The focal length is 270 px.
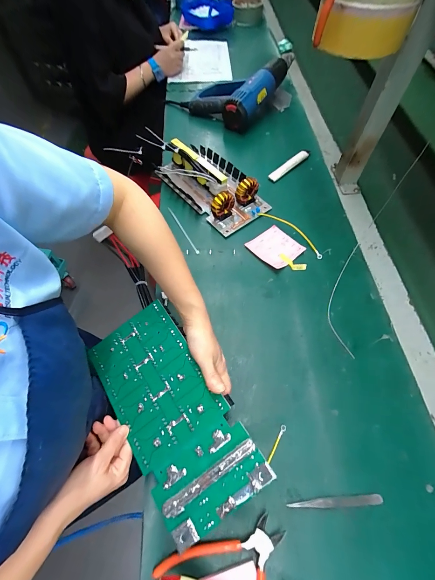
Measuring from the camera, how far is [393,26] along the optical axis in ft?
1.248

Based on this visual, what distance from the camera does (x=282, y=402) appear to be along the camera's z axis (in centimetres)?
39.5

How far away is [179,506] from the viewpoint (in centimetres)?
29.1

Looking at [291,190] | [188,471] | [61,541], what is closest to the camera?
[188,471]

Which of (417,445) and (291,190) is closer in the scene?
(417,445)

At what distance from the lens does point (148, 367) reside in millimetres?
362

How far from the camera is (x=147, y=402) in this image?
344 mm

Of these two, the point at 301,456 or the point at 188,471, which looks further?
the point at 301,456

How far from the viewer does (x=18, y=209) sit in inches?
8.47

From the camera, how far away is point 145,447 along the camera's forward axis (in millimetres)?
322

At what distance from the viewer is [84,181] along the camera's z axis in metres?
0.267

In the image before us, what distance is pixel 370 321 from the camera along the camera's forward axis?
0.454 m

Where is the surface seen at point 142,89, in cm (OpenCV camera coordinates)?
(-22.7, -60.6, 81.6)

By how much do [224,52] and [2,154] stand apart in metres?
1.010

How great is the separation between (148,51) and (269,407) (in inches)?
39.03

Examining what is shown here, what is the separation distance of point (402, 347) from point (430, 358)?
0.132 feet

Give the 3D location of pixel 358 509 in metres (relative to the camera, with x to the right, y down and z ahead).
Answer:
(0.172, 0.269, 0.336)

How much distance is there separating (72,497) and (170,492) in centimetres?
10.2

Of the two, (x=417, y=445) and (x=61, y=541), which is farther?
(x=61, y=541)

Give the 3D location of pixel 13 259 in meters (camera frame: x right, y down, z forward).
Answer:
(-0.165, -0.025, 0.210)

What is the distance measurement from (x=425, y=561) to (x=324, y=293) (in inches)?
13.63

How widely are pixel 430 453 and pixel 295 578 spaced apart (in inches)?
8.92

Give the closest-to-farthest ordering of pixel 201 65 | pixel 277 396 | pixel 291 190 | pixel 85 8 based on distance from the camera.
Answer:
pixel 277 396
pixel 291 190
pixel 85 8
pixel 201 65
